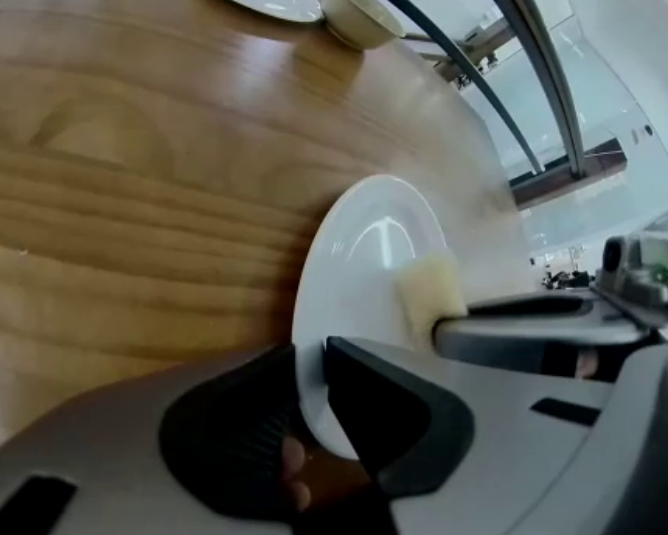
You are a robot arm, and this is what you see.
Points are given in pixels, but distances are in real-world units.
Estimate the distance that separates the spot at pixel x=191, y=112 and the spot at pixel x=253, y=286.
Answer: 100 mm
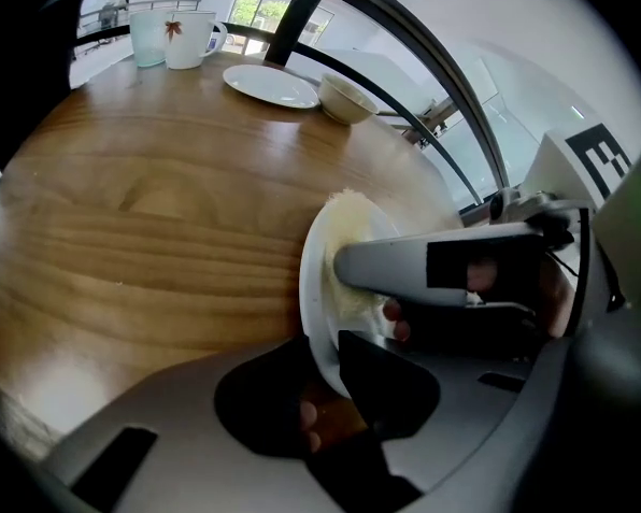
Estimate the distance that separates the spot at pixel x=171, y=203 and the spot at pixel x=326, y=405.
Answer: 183 mm
